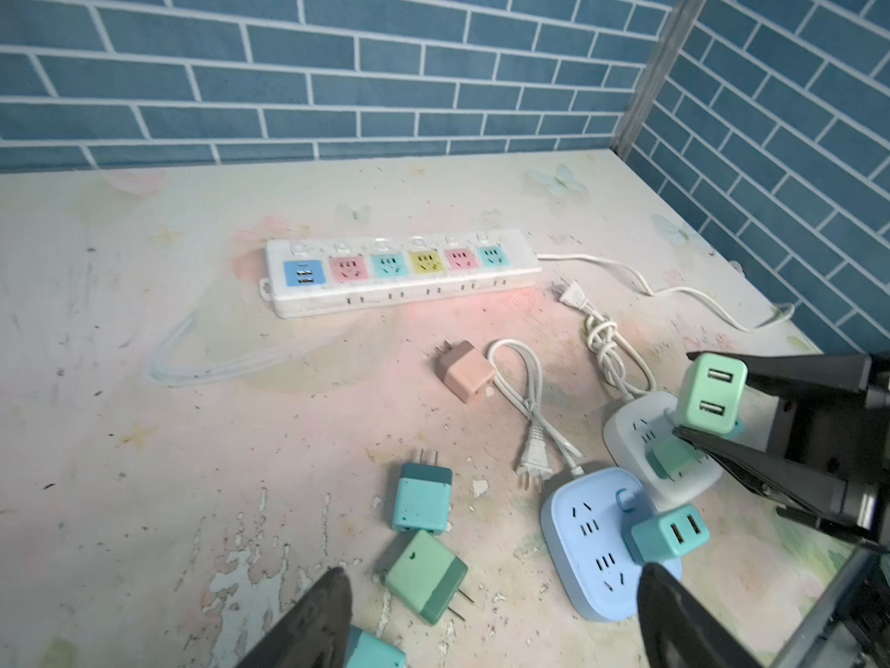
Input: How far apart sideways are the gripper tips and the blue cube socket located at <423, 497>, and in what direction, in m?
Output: left by 0.053
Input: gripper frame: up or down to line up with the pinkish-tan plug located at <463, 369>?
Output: down
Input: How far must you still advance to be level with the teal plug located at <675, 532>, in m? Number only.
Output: 0.125
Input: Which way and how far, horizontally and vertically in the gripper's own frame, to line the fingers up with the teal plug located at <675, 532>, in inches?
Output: right by 5.1 / down by 5.5
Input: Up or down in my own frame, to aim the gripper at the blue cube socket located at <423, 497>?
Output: down
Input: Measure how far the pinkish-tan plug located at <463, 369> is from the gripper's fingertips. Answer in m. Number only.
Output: 0.264
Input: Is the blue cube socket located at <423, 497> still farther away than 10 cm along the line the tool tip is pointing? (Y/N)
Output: Y
